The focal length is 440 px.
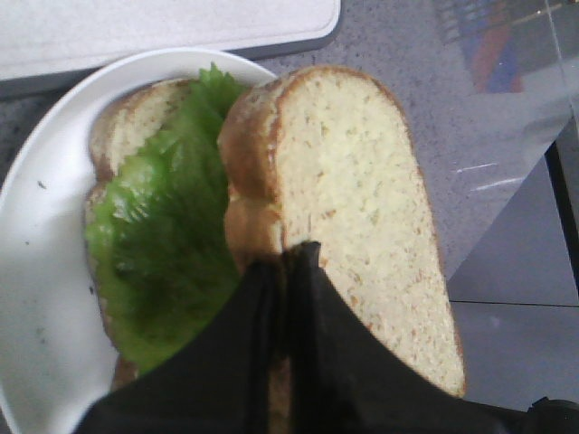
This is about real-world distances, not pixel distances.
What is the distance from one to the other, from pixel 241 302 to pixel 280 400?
3.3cm

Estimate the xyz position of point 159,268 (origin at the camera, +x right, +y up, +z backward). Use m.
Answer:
(-0.043, -0.023, -0.147)

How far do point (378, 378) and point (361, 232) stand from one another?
0.086 m

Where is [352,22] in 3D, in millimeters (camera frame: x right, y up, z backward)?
(43, 122, -310)

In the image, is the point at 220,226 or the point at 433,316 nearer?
the point at 220,226

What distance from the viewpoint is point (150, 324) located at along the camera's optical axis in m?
0.145

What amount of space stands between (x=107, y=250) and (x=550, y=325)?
1101 millimetres

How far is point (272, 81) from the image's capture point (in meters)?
0.138

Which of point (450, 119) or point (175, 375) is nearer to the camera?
point (175, 375)

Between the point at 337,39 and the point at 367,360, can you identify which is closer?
the point at 367,360

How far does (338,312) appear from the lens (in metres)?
0.093

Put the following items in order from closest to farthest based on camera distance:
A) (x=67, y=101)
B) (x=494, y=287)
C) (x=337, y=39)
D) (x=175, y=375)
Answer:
(x=175, y=375)
(x=67, y=101)
(x=337, y=39)
(x=494, y=287)

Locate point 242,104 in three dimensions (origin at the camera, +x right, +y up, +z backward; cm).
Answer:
(-1.5, 2.8, -13.4)

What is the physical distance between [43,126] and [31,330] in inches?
2.46

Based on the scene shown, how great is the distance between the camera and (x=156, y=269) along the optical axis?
0.147 meters

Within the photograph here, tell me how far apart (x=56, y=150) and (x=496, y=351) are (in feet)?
3.680

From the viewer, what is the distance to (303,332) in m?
0.097

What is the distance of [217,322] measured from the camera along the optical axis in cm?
8.8

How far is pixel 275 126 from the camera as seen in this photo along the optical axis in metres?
0.122

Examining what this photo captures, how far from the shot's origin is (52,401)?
13.9 centimetres

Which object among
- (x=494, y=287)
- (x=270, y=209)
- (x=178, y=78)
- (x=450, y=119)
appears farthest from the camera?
(x=494, y=287)

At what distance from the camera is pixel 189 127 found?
0.155m

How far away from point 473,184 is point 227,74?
13.01 inches
